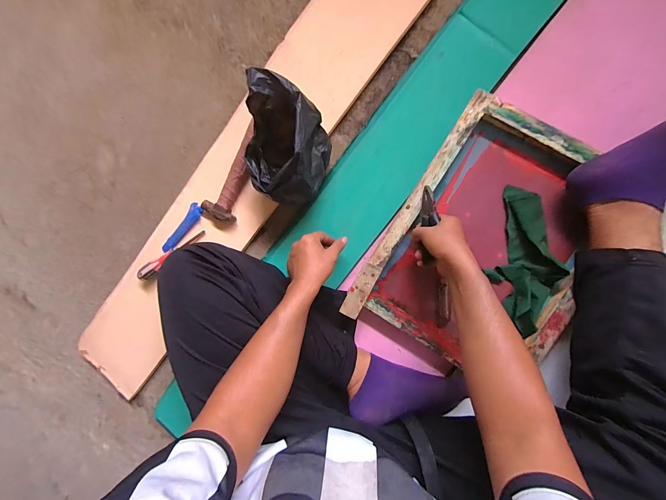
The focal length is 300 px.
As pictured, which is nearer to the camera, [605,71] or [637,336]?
[637,336]

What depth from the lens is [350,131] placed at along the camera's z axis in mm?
643

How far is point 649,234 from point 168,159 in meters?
0.907

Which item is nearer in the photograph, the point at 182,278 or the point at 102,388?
the point at 182,278

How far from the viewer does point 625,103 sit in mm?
551

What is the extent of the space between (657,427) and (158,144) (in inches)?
39.29

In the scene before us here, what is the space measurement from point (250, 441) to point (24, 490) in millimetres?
798

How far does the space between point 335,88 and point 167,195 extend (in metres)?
0.447

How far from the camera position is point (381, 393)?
0.547 m

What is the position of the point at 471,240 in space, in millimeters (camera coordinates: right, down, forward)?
(272, -18, 589)

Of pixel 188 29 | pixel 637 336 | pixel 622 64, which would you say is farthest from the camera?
pixel 188 29

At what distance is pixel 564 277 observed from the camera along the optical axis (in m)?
0.542

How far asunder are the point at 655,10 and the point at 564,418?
0.722 meters

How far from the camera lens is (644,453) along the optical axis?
37.0 cm

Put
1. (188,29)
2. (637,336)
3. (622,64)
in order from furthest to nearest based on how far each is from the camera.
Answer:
1. (188,29)
2. (622,64)
3. (637,336)

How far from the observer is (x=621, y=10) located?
547 millimetres

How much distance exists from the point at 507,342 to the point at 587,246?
26.5 cm

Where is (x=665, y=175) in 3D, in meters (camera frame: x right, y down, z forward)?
(0.507, -0.113, 0.458)

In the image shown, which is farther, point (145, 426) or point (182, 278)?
point (145, 426)

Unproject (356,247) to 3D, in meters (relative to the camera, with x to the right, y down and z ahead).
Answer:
(0.049, -0.006, 0.634)

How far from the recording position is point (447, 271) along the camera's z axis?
479 mm

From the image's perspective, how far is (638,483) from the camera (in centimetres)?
36.6

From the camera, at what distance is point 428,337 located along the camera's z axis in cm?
57.3
